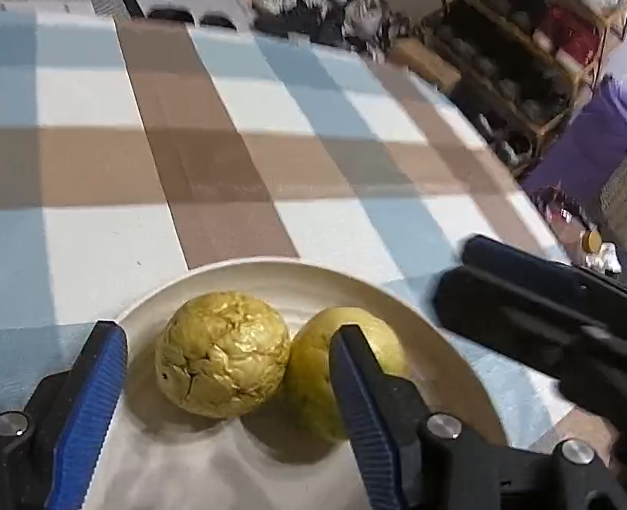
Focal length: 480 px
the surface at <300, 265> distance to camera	9.7 in
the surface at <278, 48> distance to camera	18.6 in
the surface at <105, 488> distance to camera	6.3 in
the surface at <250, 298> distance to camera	7.4 in
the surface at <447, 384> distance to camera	10.2 in
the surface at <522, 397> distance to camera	12.2 in
